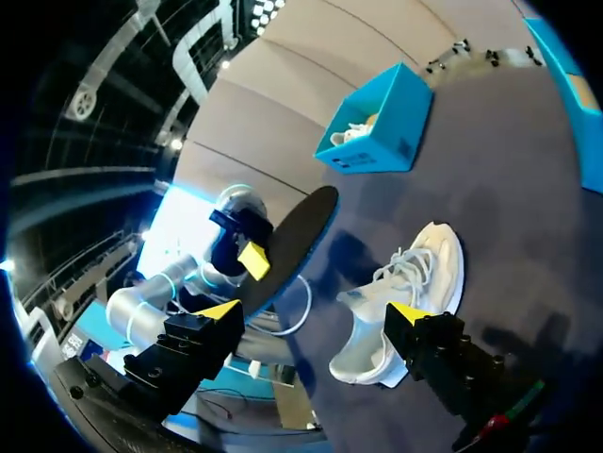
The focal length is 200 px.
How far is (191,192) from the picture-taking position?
5.384 feet

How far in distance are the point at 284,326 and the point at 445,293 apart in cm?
62.4

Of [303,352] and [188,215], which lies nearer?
[303,352]

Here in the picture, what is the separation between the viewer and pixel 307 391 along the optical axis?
0.416 metres

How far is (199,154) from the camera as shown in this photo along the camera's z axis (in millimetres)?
1585

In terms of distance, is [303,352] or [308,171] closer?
[303,352]

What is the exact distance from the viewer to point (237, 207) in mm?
305

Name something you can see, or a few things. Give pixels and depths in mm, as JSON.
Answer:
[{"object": "shoe", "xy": [405, 293], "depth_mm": 218}, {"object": "insole", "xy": [287, 245], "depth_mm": 192}]

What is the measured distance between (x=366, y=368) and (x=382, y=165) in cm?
46.4

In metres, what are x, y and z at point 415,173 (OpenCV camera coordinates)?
(0.236, -0.139, 0.411)

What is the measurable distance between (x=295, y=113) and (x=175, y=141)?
518.6 centimetres

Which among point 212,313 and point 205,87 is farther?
point 205,87

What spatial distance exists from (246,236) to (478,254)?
342 millimetres

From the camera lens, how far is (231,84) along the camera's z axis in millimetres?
1327

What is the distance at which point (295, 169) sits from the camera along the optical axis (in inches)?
72.86

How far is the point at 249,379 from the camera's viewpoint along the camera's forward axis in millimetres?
1858

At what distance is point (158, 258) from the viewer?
4.613 feet

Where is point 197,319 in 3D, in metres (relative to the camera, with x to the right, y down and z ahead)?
(-0.051, 0.038, 0.069)
